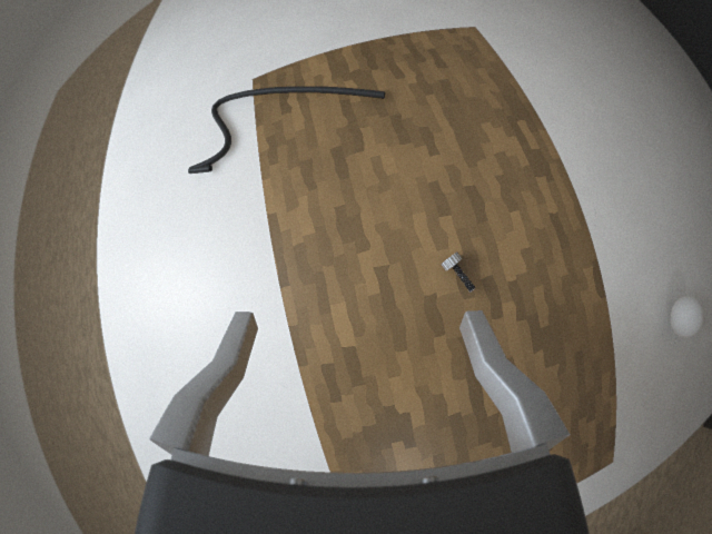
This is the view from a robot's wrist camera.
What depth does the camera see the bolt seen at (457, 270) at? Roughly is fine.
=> 183 mm
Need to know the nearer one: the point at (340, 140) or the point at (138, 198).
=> The point at (340, 140)
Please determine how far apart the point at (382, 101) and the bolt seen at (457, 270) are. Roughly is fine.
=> 157 mm
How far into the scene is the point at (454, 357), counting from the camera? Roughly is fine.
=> 184 mm
